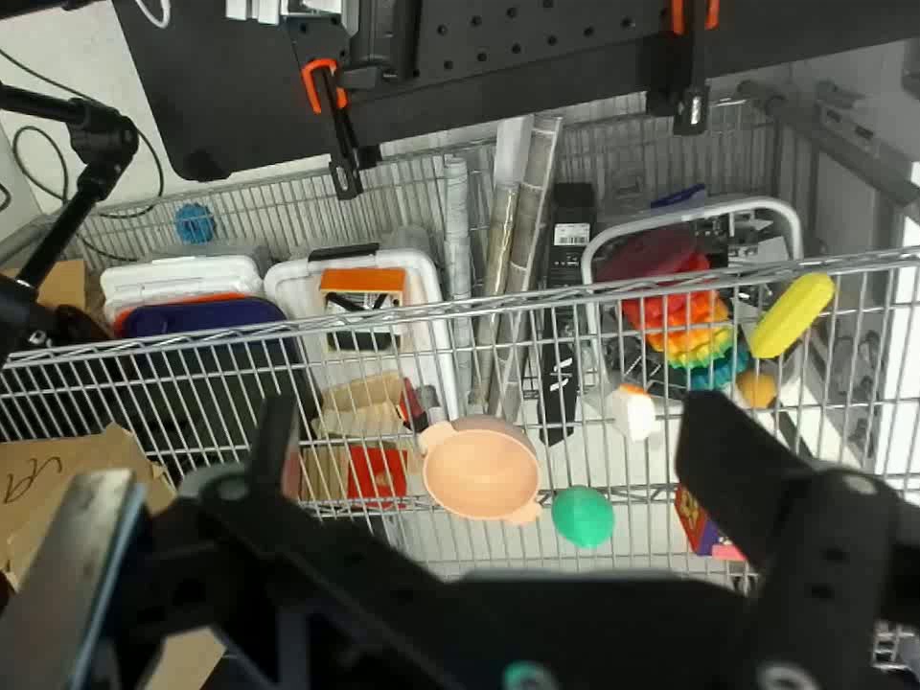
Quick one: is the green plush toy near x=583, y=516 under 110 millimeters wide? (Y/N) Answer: Y.
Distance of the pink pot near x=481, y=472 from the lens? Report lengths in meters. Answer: 0.719 meters.
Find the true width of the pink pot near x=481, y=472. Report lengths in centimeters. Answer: 11.7 centimeters.
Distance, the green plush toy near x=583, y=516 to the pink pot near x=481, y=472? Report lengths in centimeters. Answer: 13.0 centimeters.
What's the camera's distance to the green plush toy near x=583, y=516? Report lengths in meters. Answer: 0.752 meters.
